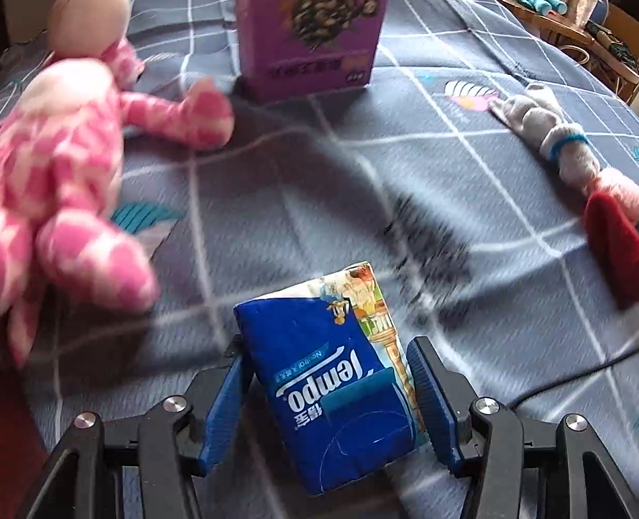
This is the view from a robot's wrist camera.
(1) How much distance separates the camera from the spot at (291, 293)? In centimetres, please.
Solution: Somewhere near 10.9 centimetres.
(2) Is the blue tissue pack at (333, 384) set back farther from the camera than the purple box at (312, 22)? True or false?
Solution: false
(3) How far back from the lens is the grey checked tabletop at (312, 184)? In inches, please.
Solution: Roughly 7.2 inches.
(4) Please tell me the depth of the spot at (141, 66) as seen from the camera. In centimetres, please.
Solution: The spot at (141, 66) sits about 25.4 centimetres away.
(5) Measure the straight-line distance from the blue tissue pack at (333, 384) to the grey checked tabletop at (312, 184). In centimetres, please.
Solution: Just about 11.8 centimetres.
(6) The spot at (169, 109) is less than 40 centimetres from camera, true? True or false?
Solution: true
